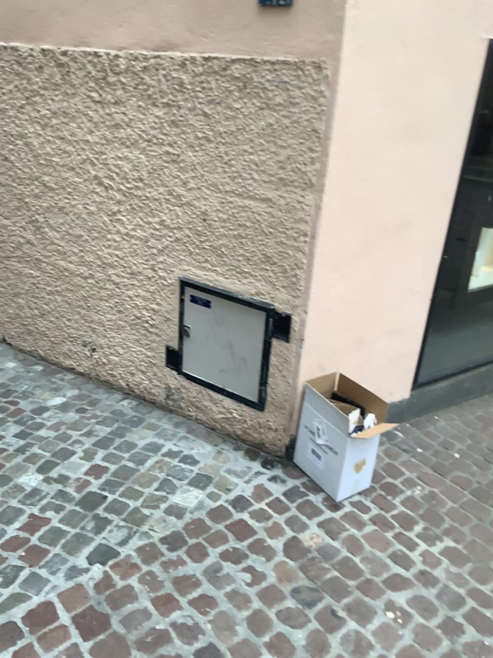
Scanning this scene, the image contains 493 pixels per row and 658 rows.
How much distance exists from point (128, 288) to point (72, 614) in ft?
5.15

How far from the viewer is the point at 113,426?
110 inches

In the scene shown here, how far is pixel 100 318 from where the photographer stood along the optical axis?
9.98 ft

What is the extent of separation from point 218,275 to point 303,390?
65 centimetres

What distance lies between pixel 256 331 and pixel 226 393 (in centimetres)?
40

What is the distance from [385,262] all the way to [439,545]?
3.85 feet

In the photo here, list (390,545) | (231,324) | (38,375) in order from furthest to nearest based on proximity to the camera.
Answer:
(38,375)
(231,324)
(390,545)

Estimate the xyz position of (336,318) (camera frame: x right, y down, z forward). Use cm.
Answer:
(41, -1, 244)

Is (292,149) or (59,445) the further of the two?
(59,445)

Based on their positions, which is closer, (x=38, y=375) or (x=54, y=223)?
(x=54, y=223)

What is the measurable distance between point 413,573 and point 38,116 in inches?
108

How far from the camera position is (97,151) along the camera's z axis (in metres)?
2.67

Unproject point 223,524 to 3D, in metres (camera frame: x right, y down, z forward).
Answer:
(-0.09, 0.80, 2.15)

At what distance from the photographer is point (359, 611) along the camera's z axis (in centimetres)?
183

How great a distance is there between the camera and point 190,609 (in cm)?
179

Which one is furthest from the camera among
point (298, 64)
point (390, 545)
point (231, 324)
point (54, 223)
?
point (54, 223)

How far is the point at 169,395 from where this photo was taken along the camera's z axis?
2898 millimetres

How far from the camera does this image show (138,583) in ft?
6.12

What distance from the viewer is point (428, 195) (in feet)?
7.59

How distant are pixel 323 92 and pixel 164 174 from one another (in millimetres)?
844

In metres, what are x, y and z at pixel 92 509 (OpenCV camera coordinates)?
(-0.62, 0.75, 2.19)

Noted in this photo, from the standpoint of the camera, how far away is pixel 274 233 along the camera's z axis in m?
2.25

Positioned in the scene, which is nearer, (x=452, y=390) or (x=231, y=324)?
(x=231, y=324)
